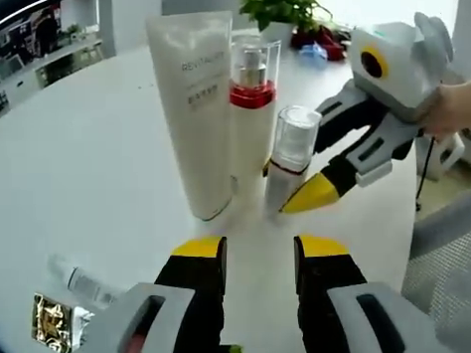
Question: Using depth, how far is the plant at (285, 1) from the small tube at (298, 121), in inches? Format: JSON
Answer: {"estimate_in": 33.0}

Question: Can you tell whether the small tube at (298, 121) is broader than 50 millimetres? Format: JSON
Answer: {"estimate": false}

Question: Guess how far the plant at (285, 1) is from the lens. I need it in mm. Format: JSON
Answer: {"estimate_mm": 722}

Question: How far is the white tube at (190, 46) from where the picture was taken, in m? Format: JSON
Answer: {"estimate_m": 0.092}

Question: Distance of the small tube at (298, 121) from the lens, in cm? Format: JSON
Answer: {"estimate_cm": 14.1}

